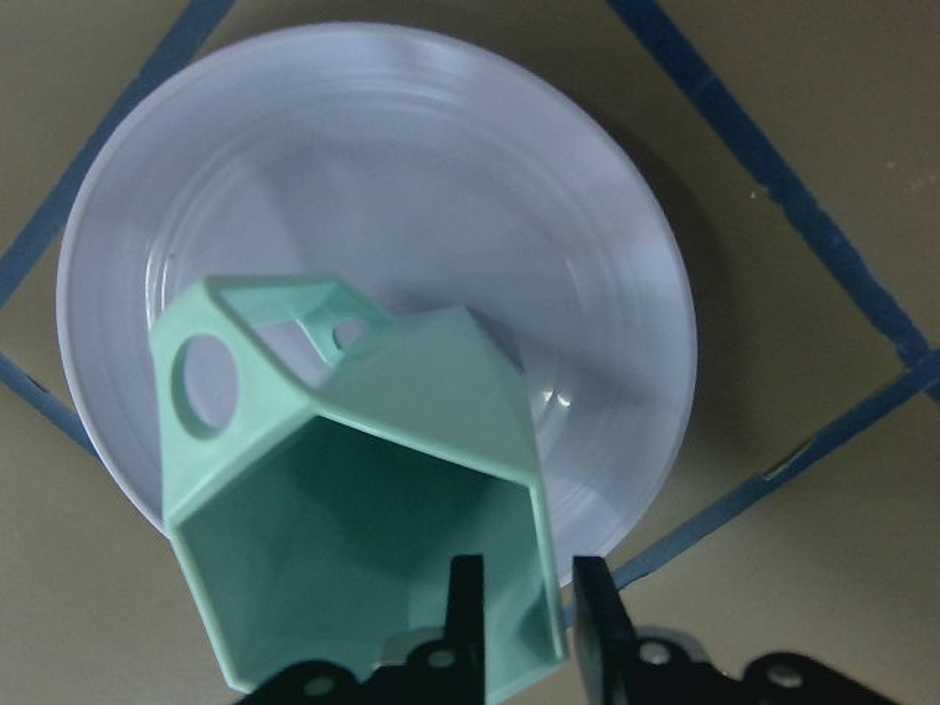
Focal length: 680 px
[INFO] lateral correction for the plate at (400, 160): left
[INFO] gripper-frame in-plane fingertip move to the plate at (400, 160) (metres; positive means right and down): -0.04, -0.11
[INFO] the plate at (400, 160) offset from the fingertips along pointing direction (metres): 0.06
